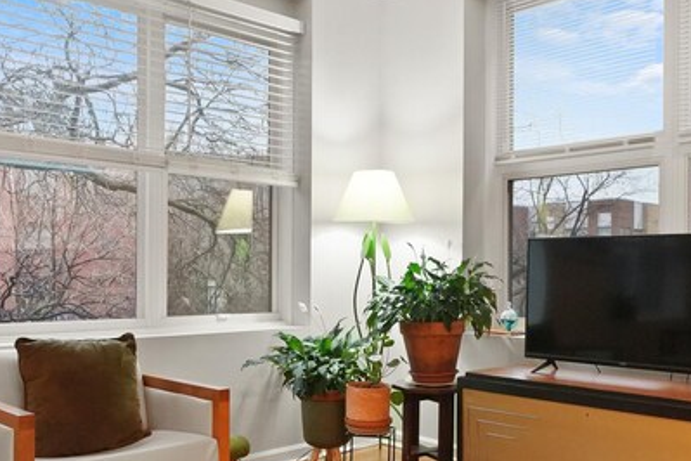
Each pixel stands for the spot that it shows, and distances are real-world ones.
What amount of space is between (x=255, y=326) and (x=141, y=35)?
63.5 inches

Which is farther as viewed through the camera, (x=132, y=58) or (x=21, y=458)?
(x=132, y=58)

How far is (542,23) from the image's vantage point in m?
4.08

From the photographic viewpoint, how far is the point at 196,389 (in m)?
3.05

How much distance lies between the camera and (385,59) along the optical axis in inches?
181

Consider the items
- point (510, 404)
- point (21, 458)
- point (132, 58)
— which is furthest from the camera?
point (132, 58)

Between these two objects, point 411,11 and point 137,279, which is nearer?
point 137,279

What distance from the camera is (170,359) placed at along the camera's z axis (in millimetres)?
3613

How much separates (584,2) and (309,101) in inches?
62.4

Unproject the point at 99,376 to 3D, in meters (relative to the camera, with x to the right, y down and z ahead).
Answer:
(-0.95, 0.57, 2.93)

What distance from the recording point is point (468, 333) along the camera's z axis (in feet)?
13.5

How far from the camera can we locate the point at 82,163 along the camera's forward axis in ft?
11.5

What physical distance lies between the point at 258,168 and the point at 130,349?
136 cm

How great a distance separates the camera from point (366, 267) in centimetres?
448

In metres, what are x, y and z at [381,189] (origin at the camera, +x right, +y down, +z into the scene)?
(0.20, -0.22, 4.00)

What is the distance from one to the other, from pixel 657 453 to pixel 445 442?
1.15 m

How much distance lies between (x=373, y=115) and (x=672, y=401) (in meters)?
2.54

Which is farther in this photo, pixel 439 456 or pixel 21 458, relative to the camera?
pixel 439 456

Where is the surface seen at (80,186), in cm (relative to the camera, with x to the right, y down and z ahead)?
(-124, -20, 357)

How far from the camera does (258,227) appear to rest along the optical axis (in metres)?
4.26

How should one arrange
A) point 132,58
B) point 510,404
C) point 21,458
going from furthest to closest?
point 132,58, point 510,404, point 21,458

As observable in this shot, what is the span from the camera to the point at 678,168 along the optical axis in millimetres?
3420

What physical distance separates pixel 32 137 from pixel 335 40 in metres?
1.81
